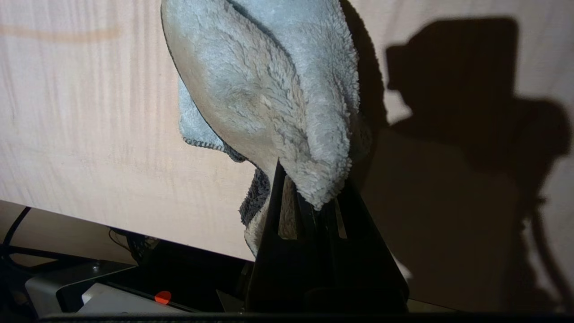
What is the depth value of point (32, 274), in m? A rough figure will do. 0.39 metres
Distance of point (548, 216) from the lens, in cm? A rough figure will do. 18 centimetres
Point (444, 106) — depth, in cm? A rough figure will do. 18 centimetres
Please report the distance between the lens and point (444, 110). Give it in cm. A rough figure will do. 18 centimetres
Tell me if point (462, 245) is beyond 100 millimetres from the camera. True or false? true
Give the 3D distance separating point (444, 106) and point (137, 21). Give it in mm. 220 millimetres
